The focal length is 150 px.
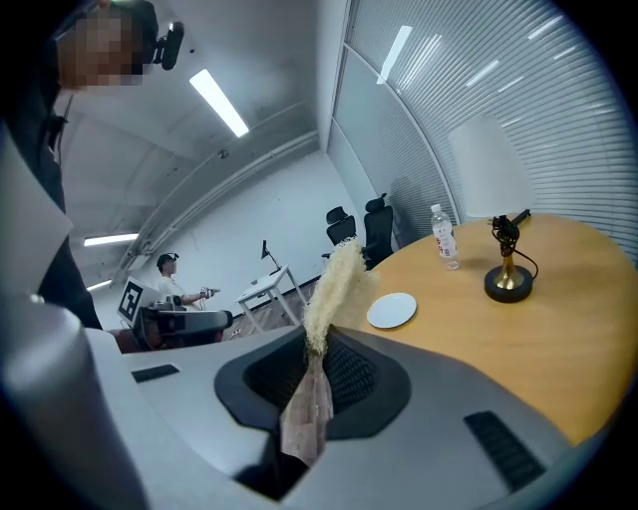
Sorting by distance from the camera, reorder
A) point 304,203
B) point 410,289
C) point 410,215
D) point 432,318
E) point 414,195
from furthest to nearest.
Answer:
point 304,203 > point 410,215 > point 414,195 > point 410,289 > point 432,318

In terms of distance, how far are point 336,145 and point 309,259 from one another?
7.532 feet

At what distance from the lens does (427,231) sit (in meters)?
1.29

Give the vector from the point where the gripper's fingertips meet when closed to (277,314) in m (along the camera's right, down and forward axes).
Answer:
(-0.769, 1.109, 2.572)

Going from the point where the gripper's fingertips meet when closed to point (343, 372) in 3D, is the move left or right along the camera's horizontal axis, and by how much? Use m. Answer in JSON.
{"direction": "right", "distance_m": 0.022}

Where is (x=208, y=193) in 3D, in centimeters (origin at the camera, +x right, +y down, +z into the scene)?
(-232.4, -124.8, 266.5)

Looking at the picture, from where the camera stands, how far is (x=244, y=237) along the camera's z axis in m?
3.22

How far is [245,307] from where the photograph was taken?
172.7cm

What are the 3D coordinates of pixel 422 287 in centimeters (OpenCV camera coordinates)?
(34.8, 11.7, 44.5)

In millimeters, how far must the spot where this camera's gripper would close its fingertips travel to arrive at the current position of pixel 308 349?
18

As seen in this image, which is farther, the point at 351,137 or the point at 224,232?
the point at 224,232

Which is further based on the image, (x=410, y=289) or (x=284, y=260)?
(x=284, y=260)

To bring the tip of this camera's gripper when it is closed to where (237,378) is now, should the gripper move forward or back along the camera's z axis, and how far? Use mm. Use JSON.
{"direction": "back", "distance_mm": 63}

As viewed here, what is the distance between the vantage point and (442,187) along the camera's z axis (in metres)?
0.86

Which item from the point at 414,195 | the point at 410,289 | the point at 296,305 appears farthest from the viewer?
the point at 296,305

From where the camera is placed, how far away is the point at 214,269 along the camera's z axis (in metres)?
3.29

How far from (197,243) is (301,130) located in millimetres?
3569

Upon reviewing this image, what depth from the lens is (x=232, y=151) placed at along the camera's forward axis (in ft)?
7.86

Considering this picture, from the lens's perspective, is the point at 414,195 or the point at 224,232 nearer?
the point at 414,195

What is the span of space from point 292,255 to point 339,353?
10.733 feet

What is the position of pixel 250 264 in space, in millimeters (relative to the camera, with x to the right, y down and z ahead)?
(-1567, 272, 3299)

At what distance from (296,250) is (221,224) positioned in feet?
6.21

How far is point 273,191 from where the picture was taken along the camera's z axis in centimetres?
308.5

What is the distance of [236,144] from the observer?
2290 millimetres

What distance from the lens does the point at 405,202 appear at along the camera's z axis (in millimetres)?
1424

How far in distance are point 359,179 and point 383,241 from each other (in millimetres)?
1210

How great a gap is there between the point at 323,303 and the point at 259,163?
10.905 ft
